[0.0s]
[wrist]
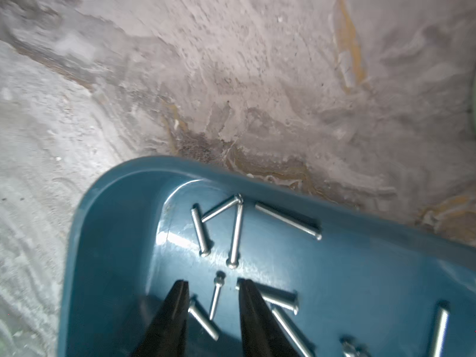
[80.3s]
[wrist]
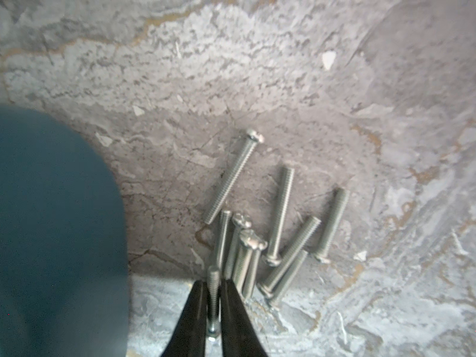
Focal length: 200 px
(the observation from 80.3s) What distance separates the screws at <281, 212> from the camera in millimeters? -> 93 mm
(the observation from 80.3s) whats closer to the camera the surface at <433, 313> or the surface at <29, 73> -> The surface at <29, 73>
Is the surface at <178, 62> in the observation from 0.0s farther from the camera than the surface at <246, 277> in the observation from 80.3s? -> Yep
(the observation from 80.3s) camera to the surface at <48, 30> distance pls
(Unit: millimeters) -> 68 mm
